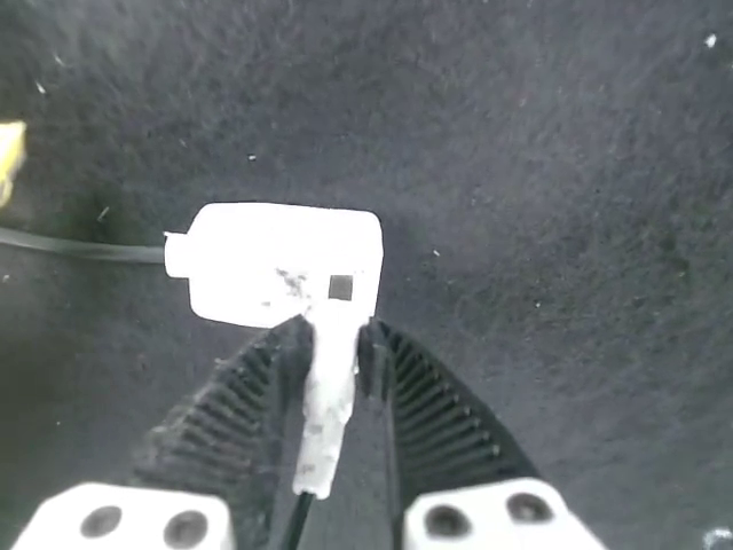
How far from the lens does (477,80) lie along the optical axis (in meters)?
0.10

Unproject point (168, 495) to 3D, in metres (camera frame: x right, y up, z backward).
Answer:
(-0.027, -0.032, -0.075)

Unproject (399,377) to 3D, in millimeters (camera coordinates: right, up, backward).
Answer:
(8, -23, -110)

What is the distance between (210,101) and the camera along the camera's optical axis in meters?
0.11

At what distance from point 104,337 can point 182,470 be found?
3.21 inches

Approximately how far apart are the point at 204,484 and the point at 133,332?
7.9 centimetres

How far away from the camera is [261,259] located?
0.432 feet

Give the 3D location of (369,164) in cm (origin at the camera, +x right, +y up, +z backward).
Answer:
(0.2, 2.3, -11.5)

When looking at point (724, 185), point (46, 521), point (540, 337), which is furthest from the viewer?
point (540, 337)

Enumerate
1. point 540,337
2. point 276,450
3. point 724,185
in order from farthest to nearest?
1. point 540,337
2. point 724,185
3. point 276,450

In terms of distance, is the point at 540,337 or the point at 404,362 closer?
the point at 404,362

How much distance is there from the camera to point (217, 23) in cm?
10.2

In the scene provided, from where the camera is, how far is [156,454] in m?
0.08

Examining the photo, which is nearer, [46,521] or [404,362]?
[46,521]

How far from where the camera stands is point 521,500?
0.08 m

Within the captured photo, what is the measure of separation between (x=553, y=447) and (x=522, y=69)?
11.3cm

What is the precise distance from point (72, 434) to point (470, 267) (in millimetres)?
141

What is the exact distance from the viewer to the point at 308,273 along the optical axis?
0.13 m

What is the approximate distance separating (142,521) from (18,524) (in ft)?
0.61

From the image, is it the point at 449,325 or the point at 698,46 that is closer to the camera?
the point at 698,46

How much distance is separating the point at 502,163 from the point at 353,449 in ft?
0.34

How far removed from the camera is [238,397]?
0.10 metres

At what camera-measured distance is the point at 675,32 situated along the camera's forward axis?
103 mm
